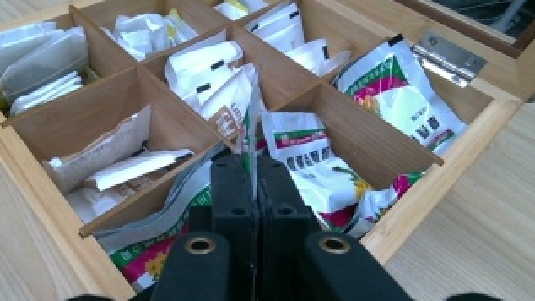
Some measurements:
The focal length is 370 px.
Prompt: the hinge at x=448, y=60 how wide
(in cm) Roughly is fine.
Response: Somewhere near 2 cm.

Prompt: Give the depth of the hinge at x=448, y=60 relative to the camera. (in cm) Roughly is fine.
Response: I'd estimate 22 cm.

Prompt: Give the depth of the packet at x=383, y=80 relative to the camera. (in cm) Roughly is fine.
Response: It's roughly 22 cm from the lens.

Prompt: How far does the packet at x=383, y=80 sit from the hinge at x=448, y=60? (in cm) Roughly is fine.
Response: Roughly 4 cm.

